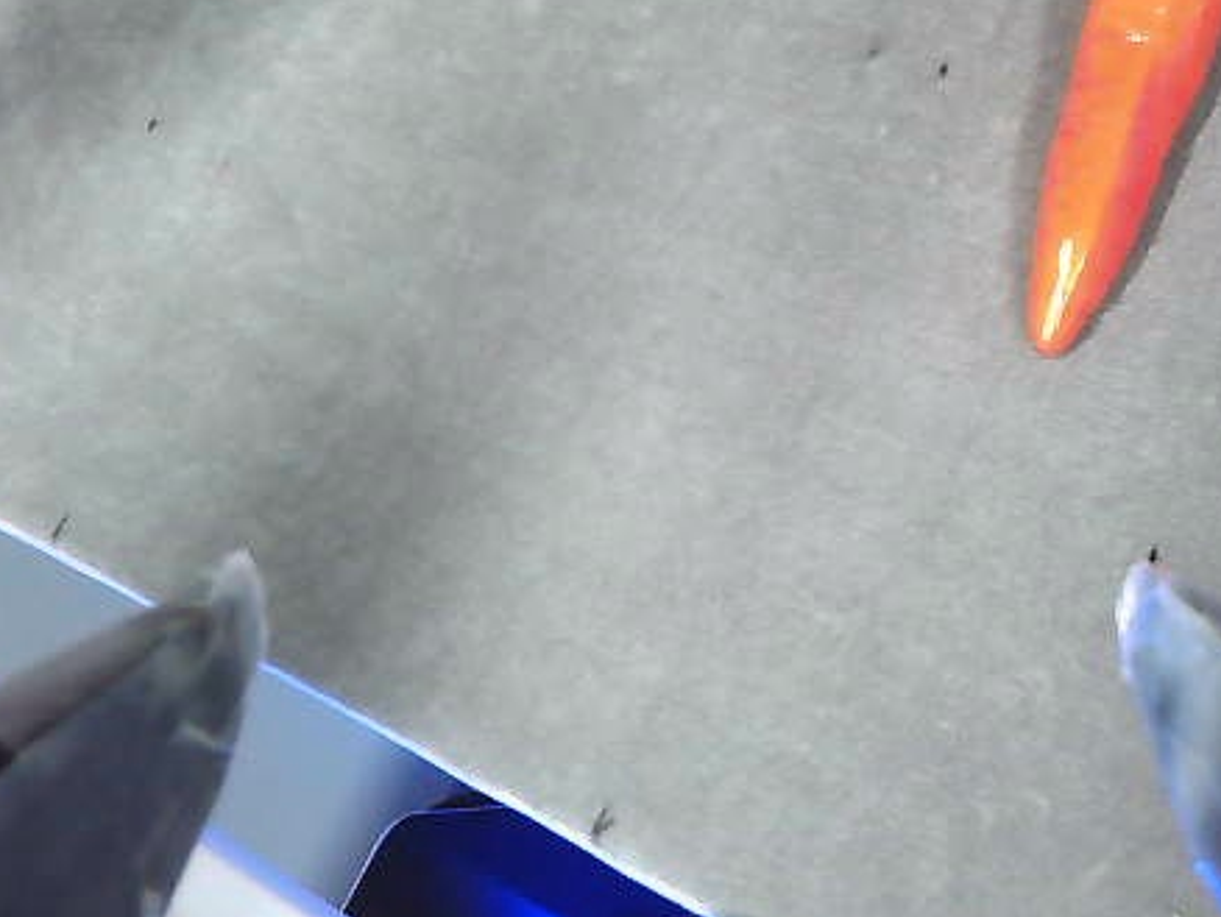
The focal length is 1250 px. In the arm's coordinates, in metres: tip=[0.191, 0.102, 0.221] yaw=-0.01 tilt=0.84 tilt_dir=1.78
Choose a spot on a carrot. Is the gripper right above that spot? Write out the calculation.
Carrot: at (1133, 112)
Going straight down, the gripper lands at: (896, 813)
Offset right in the picture ~ 0.078 m
Offset up in the picture ~ 0.175 m
Picture right, in the arm's axes = (cos(yaw), sin(yaw)) = (cos(-0.01), sin(-0.01)) = (1.000, -0.010)
Picture up, in the arm's axes = (-sin(yaw), cos(yaw)) = (0.010, 1.000)
Move = offset right * picture right + offset up * picture up = 0.078 * (1.000, -0.010) + 0.175 * (0.010, 1.000) = (0.080, 0.174) m
Target = tip + move = (0.191, 0.102) + (0.080, 0.174) = (0.271, 0.276) m
Distance to move = sqrt(0.080**2 + 0.174**2) = 0.192 m
Lined up (within 0.02 m)? 0.192 >= 0.02, so no
